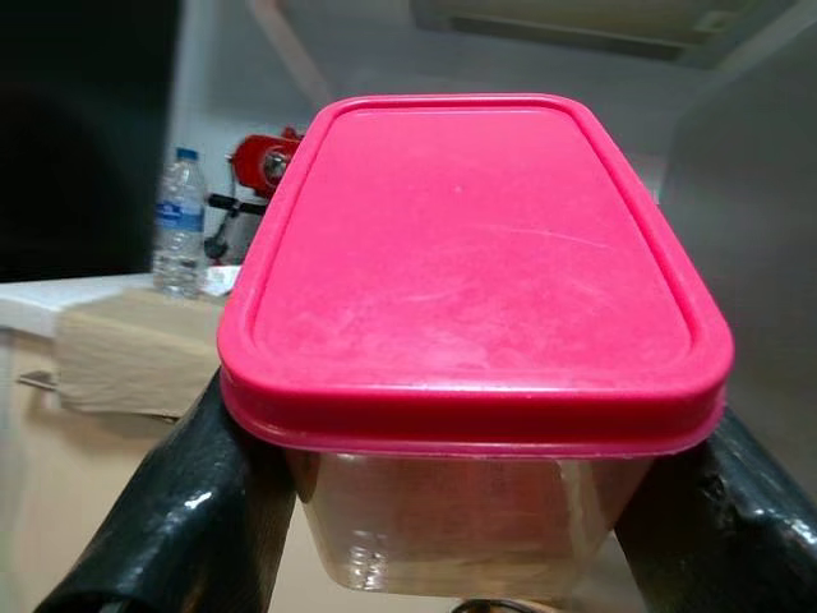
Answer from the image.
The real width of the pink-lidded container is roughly 6.0 centimeters.
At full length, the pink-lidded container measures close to 9.5 centimeters.
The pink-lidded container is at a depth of 6.2 centimeters.
